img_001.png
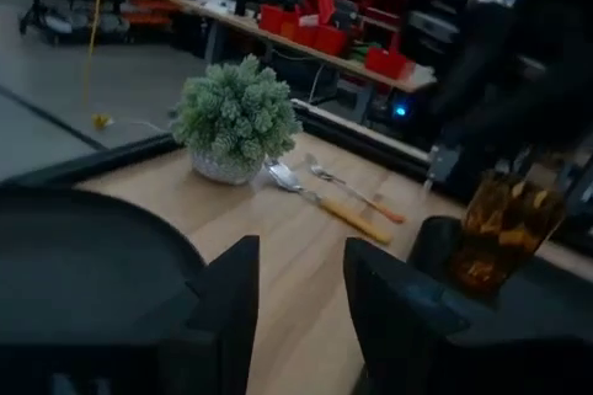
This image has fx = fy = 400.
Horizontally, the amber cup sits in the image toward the right.
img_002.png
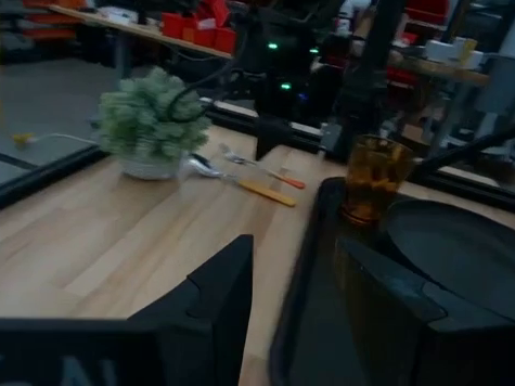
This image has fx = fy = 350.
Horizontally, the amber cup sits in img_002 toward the right.
